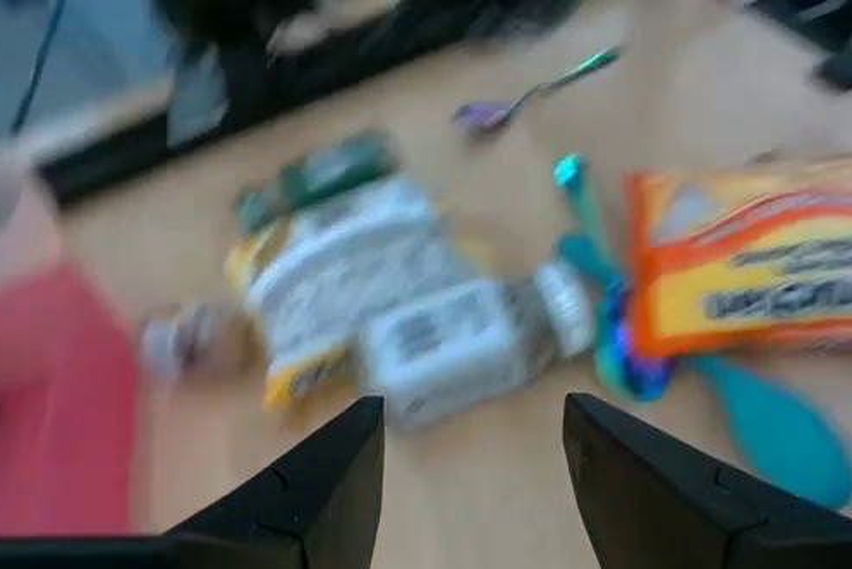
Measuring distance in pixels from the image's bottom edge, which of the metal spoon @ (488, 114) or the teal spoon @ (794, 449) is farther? The metal spoon.
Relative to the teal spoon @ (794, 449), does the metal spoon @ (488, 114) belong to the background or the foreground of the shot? The background.
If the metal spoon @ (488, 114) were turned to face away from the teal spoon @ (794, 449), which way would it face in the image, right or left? Left.
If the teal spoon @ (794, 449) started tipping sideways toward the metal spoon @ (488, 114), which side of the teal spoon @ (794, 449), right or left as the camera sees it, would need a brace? Left.
